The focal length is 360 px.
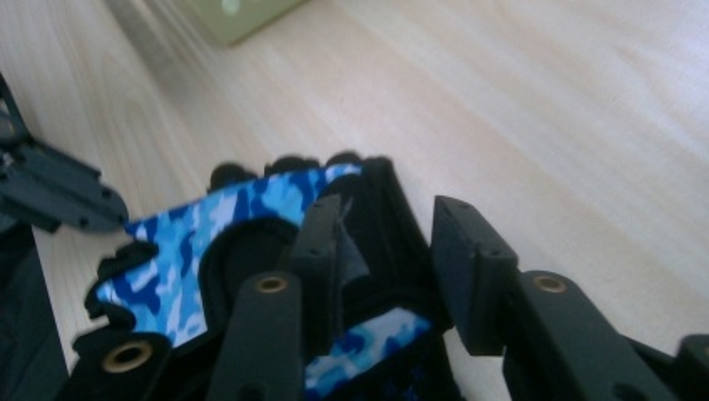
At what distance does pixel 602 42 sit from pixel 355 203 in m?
0.141

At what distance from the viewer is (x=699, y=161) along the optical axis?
0.435 feet

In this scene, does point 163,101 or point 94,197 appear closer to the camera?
point 94,197

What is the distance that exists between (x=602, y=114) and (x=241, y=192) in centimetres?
14.7

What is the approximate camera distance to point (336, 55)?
186 mm

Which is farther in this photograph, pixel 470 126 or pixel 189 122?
pixel 189 122

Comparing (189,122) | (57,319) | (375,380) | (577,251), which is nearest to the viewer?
(375,380)

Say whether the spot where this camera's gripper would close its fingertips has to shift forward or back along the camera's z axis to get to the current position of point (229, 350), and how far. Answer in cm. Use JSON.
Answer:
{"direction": "back", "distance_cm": 6.0}

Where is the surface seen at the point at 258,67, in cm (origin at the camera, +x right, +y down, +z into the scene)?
(-5.0, -7.0, 19.2)

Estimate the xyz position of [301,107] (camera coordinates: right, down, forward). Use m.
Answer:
(-0.025, -0.044, 0.175)

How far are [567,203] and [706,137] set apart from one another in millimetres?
59

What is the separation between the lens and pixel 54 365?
0.731ft

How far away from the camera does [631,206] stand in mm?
130

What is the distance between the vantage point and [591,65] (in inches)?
6.23

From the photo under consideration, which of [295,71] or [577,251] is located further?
[295,71]

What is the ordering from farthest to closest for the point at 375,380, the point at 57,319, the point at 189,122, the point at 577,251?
the point at 189,122
the point at 57,319
the point at 577,251
the point at 375,380

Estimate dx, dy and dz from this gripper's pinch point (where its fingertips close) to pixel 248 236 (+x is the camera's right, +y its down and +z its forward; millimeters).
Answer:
(-41, 4, -2)

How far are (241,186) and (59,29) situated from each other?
215 mm

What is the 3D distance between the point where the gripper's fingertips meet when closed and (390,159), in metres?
0.048

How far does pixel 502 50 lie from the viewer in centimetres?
17.0

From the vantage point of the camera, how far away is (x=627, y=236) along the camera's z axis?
0.125m

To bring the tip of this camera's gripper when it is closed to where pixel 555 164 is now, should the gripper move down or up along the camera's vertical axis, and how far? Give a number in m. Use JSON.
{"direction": "up", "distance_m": 0.021}

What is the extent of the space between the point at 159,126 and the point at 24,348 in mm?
182

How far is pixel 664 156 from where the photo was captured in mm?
136

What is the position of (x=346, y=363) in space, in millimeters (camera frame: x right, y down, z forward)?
(-2, 40, 89)

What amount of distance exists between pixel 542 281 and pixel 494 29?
0.495ft

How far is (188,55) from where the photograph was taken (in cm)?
20.5
